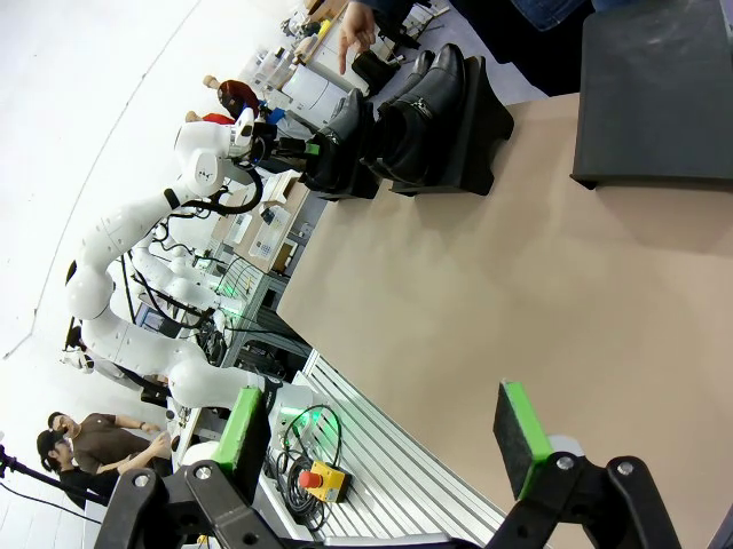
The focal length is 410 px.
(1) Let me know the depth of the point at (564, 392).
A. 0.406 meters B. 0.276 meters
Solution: A
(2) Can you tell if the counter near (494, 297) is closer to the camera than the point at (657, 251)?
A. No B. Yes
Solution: A
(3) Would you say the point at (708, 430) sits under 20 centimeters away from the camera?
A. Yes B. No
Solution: B
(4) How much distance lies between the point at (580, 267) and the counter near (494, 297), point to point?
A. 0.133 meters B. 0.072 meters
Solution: A
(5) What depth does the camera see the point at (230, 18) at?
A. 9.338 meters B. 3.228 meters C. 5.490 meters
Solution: B
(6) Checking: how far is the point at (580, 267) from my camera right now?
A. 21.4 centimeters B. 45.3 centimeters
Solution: B
